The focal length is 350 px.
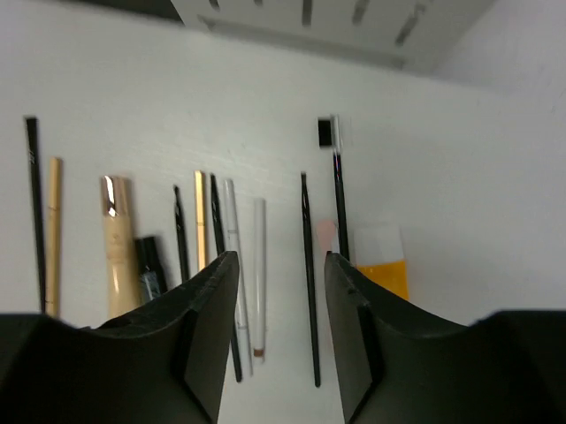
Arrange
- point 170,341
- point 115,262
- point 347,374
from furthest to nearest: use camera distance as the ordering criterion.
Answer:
point 115,262
point 347,374
point 170,341

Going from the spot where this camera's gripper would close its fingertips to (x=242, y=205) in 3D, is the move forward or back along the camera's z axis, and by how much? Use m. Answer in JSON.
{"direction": "forward", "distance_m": 0.118}

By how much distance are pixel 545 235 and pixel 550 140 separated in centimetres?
7.1

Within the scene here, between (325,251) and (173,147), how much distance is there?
0.140m

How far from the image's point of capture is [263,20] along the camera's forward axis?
0.234m

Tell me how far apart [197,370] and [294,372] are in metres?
0.203

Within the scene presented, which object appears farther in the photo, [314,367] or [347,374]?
[314,367]

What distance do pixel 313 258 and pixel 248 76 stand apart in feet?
0.484

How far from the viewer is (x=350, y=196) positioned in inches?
10.37

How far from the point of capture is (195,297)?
9.3cm

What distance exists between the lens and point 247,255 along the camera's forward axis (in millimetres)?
267

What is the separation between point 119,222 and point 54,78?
129mm

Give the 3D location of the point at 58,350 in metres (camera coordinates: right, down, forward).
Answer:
(-0.025, 0.016, 0.039)

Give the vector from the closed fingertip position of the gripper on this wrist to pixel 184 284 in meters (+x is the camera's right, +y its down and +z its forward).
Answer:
(-0.029, 0.001, -0.045)

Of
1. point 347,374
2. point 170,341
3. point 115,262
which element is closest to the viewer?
point 170,341

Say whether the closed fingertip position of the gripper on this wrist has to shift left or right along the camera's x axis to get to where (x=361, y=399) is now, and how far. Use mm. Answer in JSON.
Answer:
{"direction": "right", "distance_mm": 19}

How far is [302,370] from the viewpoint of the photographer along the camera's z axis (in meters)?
0.266

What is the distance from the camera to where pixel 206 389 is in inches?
3.70

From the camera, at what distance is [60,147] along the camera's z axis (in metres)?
0.272

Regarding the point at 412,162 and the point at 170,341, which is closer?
the point at 170,341

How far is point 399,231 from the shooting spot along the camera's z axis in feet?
0.813

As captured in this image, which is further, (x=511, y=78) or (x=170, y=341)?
(x=511, y=78)

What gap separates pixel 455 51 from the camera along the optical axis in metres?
0.260

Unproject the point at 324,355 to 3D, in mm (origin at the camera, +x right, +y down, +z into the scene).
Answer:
(34, 111, 265)

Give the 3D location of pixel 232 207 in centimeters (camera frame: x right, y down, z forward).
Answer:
(-3.6, -0.3, 26.4)

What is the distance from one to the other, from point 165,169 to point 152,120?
0.039 metres

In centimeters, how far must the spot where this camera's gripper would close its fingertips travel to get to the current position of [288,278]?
12.1
